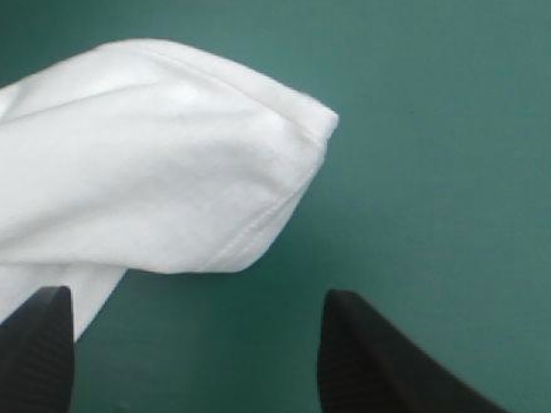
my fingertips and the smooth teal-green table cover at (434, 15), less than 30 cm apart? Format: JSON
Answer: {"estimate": true}
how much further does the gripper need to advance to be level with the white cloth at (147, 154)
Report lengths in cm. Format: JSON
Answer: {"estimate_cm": 9.8}
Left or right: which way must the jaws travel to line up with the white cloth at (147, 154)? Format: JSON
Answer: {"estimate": "left"}
